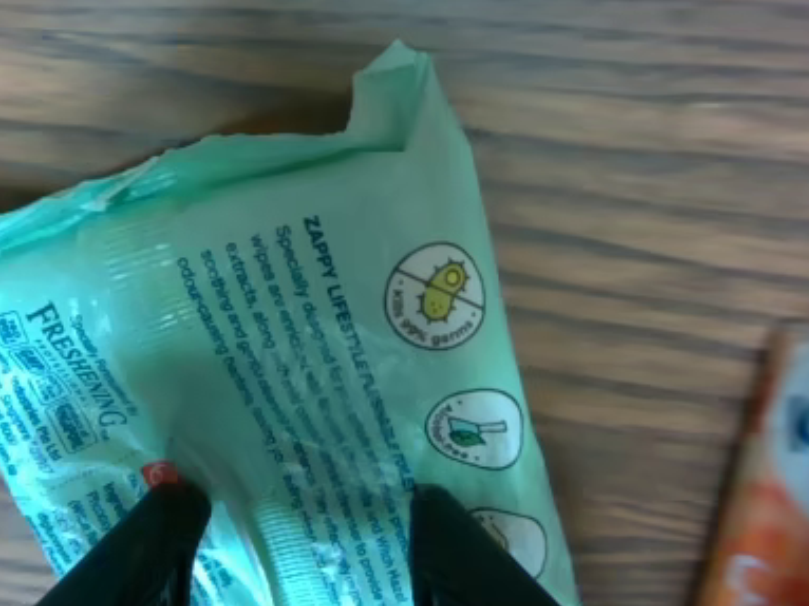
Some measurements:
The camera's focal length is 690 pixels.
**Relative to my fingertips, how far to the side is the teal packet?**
0.5in left

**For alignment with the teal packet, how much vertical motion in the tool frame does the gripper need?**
1.1in up

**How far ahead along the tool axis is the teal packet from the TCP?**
0.3in

